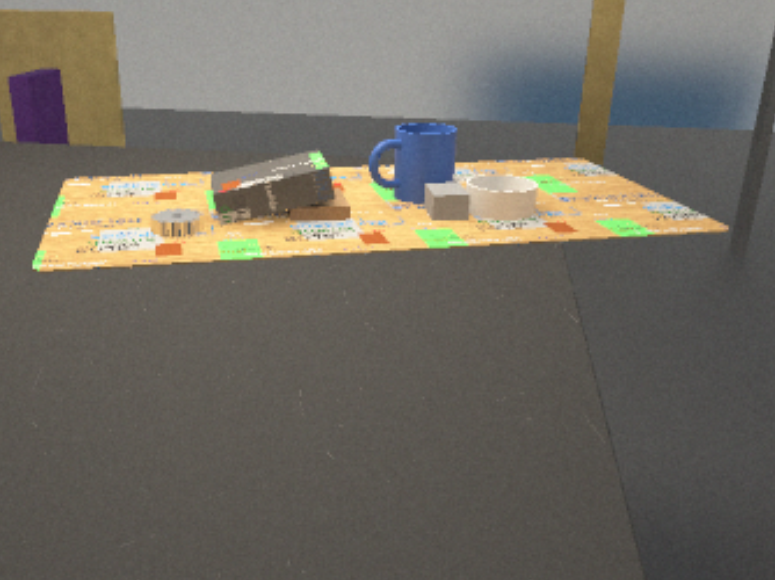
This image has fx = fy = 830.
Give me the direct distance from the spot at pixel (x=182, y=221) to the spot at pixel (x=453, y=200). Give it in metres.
0.27
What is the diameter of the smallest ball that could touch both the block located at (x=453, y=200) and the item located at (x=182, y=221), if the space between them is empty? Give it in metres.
0.23
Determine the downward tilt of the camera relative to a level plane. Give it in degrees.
21
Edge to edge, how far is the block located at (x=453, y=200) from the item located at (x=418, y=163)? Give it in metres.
0.01
